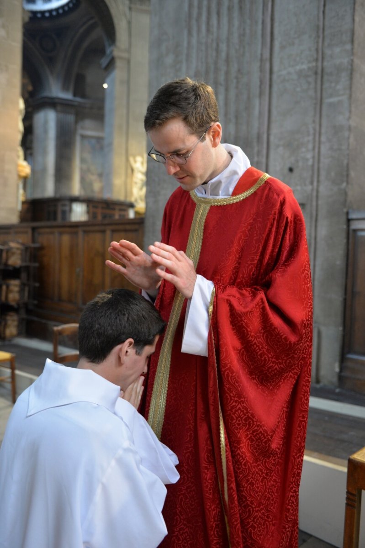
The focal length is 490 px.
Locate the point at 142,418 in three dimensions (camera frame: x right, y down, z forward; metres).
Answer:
(-0.13, 0.49, 1.65)

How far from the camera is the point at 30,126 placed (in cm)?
2225

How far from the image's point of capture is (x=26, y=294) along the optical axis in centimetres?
848

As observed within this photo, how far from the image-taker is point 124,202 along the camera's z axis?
13.9 m

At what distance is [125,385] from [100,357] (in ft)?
0.48

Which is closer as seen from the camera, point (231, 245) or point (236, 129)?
point (231, 245)

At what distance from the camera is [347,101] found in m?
4.61

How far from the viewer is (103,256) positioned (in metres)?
7.36

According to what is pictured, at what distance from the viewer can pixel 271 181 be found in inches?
68.1

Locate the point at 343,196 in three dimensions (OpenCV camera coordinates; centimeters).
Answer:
(154, -74, 468)

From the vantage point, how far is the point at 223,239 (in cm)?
174

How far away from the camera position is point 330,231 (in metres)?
4.78

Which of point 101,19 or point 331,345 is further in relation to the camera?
point 101,19

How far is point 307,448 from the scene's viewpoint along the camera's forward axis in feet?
10.8

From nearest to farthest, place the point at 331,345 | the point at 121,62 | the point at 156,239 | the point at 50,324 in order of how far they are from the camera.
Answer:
the point at 331,345
the point at 156,239
the point at 50,324
the point at 121,62

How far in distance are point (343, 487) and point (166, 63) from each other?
17.7ft

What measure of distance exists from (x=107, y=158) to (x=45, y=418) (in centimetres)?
1395

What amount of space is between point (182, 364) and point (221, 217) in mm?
546

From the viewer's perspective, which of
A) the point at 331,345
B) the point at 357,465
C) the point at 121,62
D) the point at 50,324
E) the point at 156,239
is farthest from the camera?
the point at 121,62

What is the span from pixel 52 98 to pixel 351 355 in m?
18.5

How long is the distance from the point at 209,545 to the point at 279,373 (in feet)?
1.98

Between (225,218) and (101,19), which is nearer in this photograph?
(225,218)

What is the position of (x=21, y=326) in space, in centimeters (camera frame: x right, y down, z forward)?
(-287, 93, 873)
